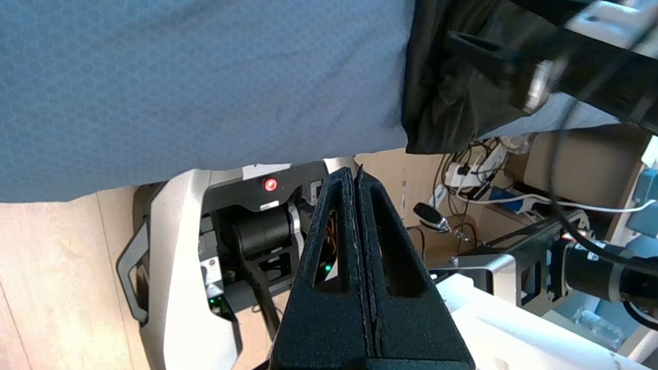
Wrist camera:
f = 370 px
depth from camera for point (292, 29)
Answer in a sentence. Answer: The depth of point (292, 29) is 31.1 centimetres.
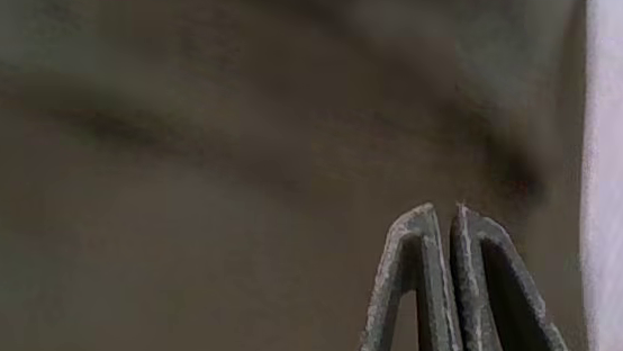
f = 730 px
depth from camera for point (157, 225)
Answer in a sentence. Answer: The depth of point (157, 225) is 18.9 centimetres.
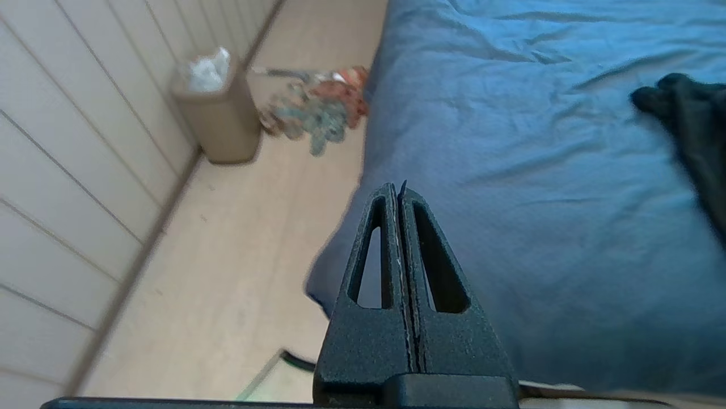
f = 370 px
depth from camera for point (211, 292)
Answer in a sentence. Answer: The depth of point (211, 292) is 98.5 centimetres.
